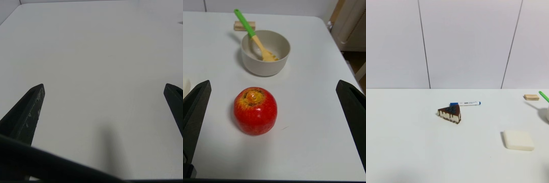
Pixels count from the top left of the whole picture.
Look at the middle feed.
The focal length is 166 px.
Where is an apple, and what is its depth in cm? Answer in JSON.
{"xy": [255, 110], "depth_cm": 25.6}
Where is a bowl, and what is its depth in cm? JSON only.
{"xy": [264, 68], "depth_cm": 36.1}
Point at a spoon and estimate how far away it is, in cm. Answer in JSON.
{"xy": [254, 38], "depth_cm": 39.2}
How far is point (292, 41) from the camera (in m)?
0.493
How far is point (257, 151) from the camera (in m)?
0.284
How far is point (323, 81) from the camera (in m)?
0.404
